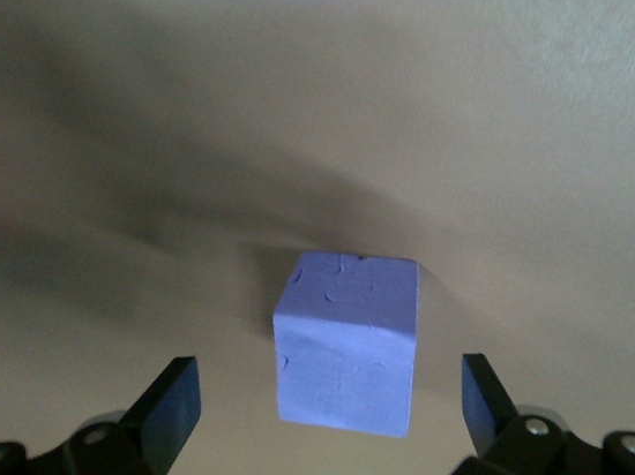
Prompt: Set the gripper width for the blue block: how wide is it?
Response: Just about 5.8 centimetres.

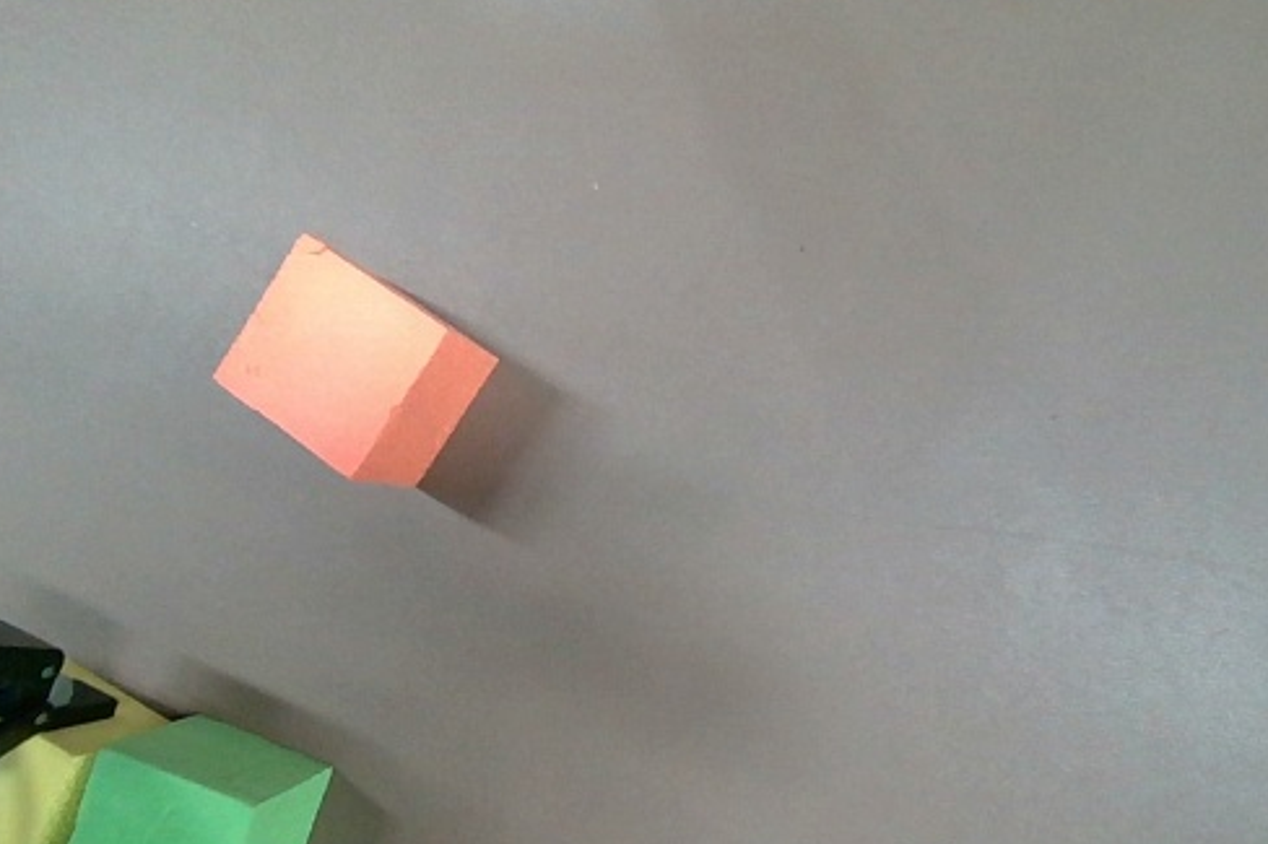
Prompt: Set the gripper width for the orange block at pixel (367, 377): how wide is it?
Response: Just about 8.1 centimetres.

